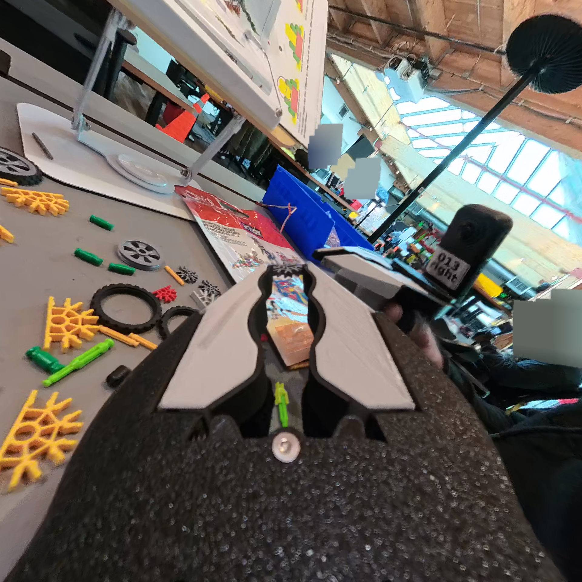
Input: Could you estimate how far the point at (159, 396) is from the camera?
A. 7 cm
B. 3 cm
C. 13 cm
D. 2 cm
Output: A
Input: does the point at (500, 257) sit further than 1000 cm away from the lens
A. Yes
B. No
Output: B
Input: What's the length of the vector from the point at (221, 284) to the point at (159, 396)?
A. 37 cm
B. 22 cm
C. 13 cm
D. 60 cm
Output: B
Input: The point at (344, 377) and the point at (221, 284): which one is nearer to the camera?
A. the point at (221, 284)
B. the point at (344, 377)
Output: B
